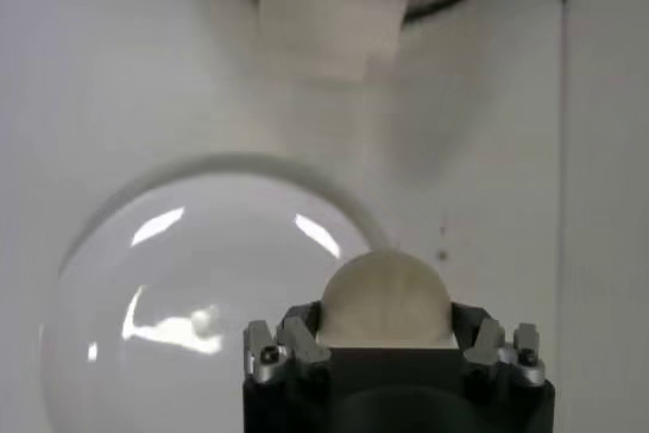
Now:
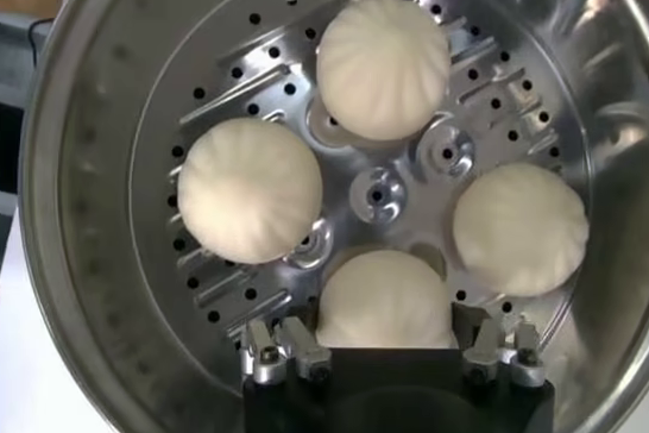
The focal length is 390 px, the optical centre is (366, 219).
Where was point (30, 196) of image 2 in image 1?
out of view
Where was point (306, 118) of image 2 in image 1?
out of view
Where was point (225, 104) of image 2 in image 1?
out of view
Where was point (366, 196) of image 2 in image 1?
out of view
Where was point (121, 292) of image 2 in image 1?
out of view
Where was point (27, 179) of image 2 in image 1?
out of view
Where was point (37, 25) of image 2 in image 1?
out of view
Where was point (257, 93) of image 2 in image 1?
out of view
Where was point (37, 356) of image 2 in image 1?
[28, 104]
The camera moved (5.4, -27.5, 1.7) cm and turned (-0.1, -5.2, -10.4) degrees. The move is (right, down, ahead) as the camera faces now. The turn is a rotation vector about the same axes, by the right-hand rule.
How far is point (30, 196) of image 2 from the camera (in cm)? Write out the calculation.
In image 1: out of view, so can't triangulate
Depth ≈ 15.0 cm
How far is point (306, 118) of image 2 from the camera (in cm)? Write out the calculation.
In image 1: out of view, so can't triangulate
Depth ≈ 23.1 cm
